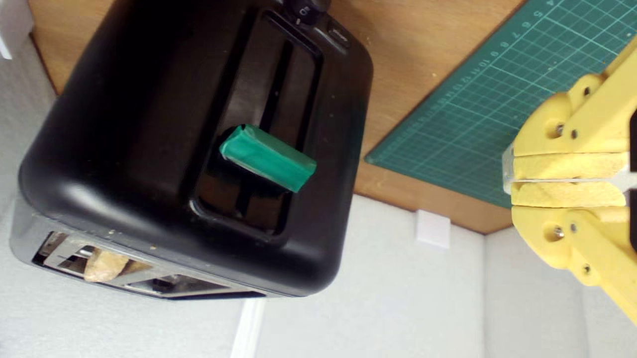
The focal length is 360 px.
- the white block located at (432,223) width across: 0.073m
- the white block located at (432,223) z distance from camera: 0.746m
